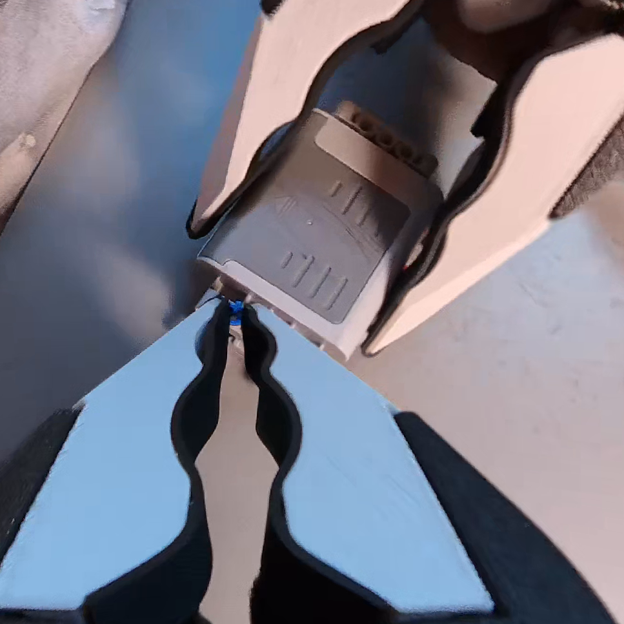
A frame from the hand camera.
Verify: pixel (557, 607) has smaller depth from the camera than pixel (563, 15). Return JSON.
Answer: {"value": true}
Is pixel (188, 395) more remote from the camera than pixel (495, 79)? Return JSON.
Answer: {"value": false}
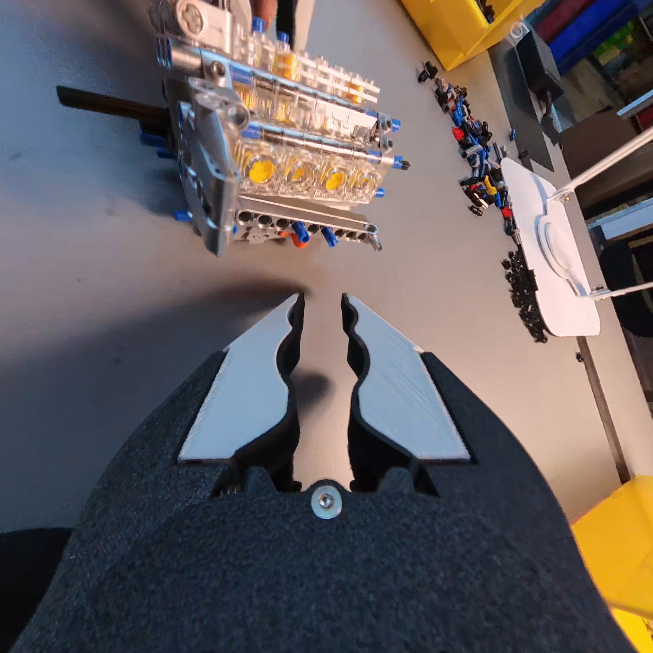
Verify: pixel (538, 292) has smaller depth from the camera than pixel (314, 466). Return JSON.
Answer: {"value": false}
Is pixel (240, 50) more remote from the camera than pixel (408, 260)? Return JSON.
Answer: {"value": false}
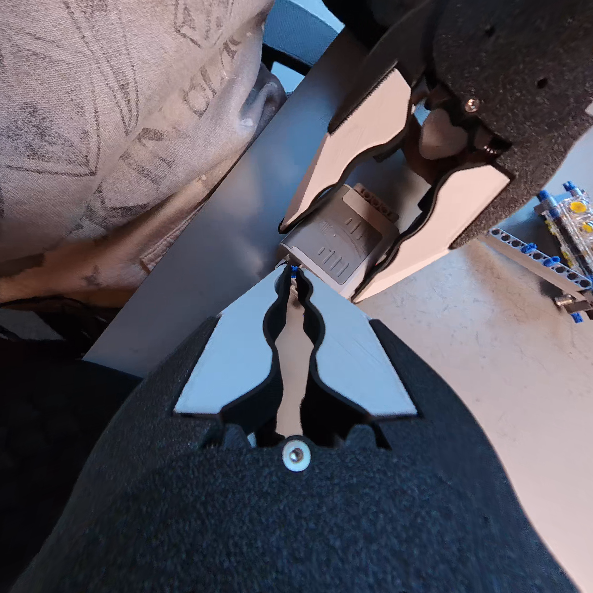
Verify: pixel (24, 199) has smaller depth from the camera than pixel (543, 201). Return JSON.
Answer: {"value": true}
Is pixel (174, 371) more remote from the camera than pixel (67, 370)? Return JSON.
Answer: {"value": false}
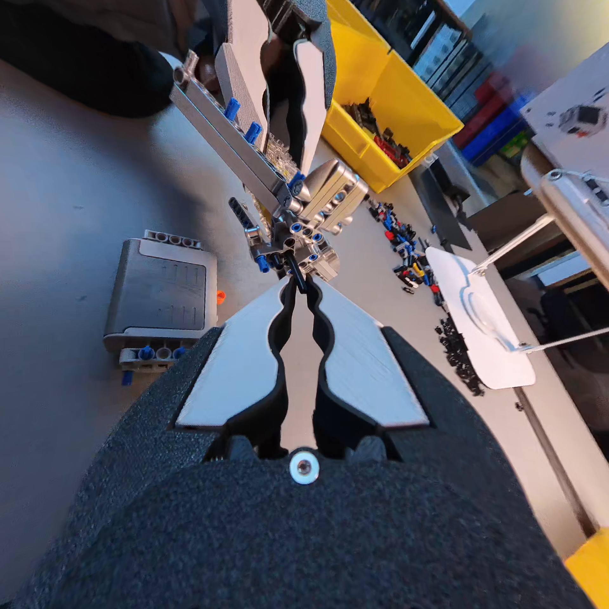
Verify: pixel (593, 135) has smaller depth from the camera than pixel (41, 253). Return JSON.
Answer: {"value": false}
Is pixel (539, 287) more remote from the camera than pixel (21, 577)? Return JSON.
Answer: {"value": true}
